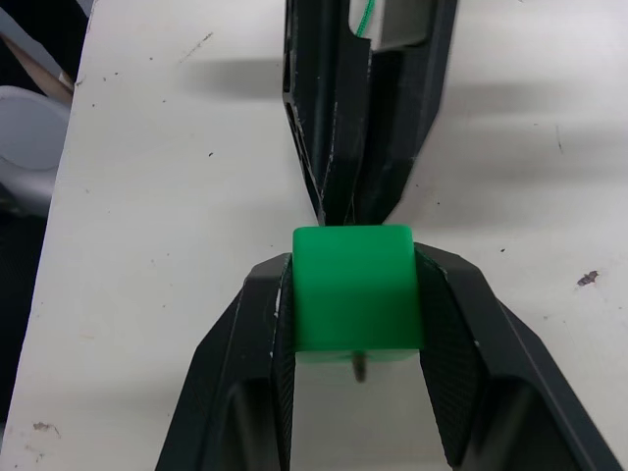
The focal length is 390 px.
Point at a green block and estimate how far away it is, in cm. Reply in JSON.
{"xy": [355, 288], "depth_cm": 8.2}
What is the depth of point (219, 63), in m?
0.141
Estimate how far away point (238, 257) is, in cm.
11.4
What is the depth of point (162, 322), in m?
0.108
